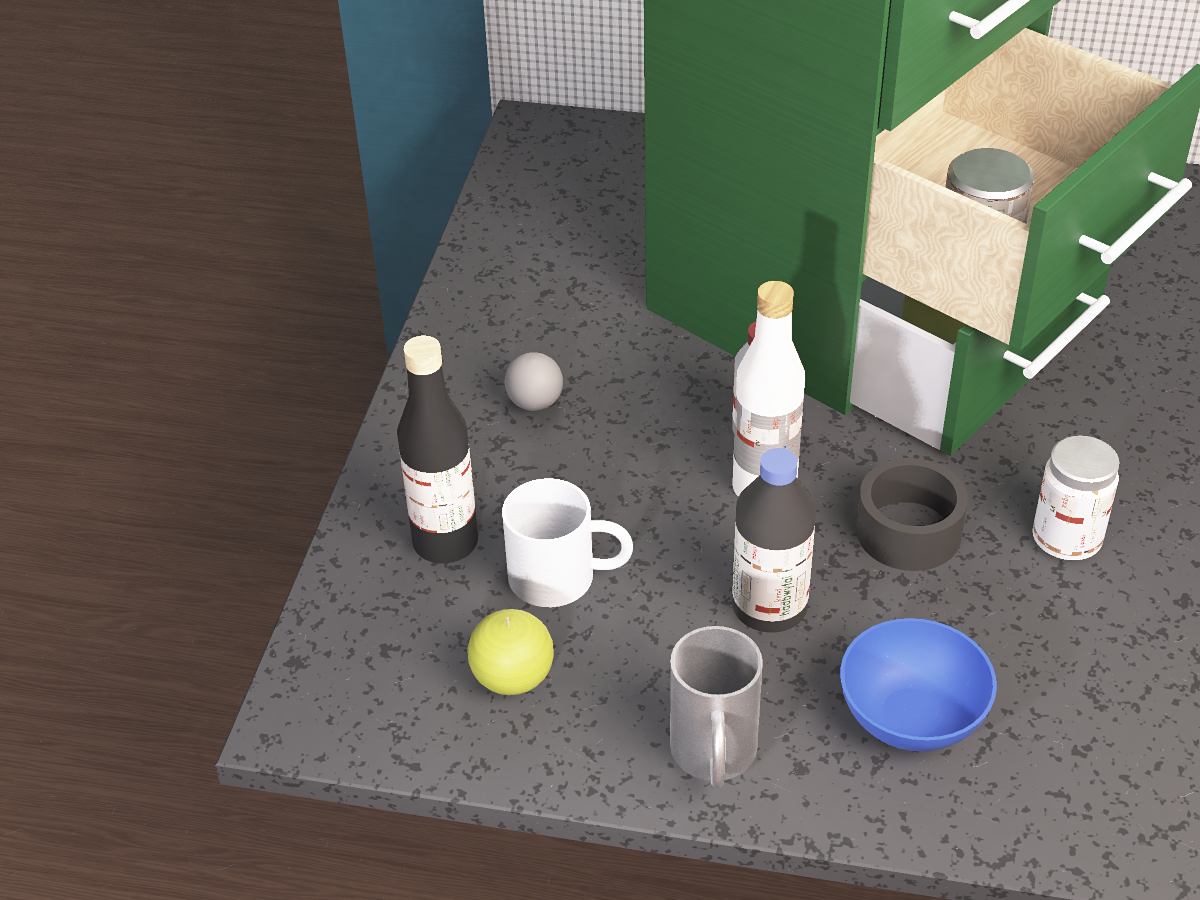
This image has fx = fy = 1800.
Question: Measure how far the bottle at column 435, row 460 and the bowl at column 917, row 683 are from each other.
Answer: approx. 0.45m

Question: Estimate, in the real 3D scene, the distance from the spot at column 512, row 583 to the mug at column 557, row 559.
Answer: approx. 0.07m

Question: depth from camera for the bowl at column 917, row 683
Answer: approx. 1.50m

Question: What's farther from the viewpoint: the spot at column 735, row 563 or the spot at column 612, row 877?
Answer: the spot at column 612, row 877

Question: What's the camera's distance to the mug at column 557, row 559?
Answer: approx. 1.54m

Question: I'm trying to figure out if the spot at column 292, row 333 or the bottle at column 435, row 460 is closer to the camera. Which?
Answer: the bottle at column 435, row 460

